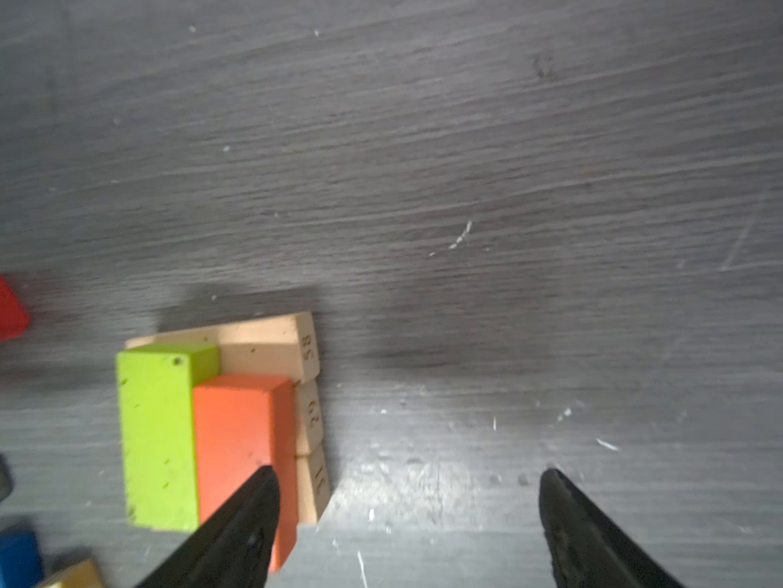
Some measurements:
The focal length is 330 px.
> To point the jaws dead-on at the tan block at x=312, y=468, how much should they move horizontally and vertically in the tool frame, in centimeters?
3.6 cm to the left, 2.4 cm down
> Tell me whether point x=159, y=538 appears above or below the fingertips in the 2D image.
Below
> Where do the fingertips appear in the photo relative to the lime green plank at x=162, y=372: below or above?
Below
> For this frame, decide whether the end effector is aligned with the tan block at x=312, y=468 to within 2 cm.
No
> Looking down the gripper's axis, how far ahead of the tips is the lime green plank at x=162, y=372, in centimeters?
~2.9 cm
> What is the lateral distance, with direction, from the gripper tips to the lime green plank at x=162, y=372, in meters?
0.084 m to the left
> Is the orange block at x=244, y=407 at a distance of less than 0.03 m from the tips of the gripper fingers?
No
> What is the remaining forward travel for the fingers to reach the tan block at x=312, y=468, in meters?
~0.023 m
